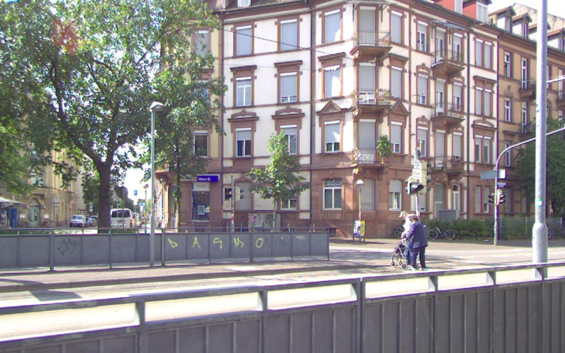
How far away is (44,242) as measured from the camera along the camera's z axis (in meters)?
10.6

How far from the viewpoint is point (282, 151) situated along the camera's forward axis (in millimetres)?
30245

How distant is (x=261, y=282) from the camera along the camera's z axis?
1010cm

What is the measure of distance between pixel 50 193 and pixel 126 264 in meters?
59.6

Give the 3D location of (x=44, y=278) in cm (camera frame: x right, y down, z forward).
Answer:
(-473, 194, 891)

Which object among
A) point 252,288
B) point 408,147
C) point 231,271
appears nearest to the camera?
point 252,288

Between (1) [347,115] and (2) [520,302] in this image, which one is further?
(1) [347,115]

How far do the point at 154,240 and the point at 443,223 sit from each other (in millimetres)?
24661

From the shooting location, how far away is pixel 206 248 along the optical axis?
13144 mm

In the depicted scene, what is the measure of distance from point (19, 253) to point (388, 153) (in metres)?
26.6

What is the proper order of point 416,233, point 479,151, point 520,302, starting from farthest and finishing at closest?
point 479,151 → point 416,233 → point 520,302

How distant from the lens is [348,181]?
3219 centimetres

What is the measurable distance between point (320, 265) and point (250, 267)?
2.30m

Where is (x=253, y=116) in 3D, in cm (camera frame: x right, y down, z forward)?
(-220, -414, 3483)

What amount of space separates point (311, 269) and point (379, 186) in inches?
822

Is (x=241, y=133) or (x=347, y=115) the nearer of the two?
(x=347, y=115)

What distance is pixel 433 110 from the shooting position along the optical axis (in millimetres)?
36738

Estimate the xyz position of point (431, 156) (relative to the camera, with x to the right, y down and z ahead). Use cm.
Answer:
(1065, -131, 3623)

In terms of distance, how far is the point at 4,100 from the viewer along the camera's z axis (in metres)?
18.6

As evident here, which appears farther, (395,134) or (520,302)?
(395,134)

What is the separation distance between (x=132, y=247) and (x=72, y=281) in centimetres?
282

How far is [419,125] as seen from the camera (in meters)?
35.8

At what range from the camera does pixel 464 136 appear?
127 ft
